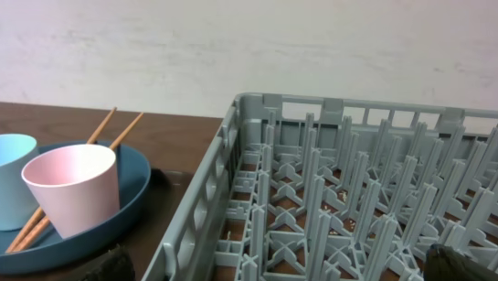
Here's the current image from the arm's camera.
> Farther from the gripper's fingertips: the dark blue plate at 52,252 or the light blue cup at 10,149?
light blue cup
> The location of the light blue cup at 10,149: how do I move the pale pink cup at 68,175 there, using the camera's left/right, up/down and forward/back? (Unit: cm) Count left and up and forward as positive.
7.0, 2.7, 1.1
